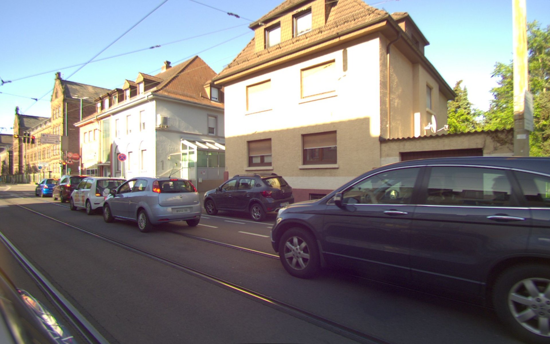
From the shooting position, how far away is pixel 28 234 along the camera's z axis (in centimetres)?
744

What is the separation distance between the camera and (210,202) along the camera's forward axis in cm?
1123

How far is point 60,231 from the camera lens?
25.4 ft

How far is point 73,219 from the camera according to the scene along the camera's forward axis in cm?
987

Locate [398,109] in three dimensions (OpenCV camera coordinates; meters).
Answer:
(5.47, -2.58, 12.27)

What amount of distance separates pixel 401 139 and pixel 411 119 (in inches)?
164

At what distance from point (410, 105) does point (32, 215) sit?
663 inches

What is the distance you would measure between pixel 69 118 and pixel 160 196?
6595 cm

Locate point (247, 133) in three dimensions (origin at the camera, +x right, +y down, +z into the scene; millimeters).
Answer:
(-1280, -1947, 15404)

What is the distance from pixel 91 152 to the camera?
31.7m

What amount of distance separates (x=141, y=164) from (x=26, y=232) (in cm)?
1706

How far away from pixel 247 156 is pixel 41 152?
276ft

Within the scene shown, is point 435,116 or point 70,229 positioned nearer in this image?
point 70,229

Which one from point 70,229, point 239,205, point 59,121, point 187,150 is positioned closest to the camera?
point 70,229

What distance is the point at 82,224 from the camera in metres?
8.77

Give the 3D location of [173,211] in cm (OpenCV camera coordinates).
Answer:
(-256, 104, 750)

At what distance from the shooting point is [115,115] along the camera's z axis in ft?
89.9

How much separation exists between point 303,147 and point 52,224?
967 cm

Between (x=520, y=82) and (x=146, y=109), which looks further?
(x=146, y=109)

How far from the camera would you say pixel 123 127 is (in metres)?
26.1

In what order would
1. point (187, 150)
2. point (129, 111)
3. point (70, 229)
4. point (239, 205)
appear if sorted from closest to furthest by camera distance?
point (70, 229), point (239, 205), point (187, 150), point (129, 111)

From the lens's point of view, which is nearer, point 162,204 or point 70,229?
point 162,204

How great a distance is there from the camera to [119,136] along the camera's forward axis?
2662cm
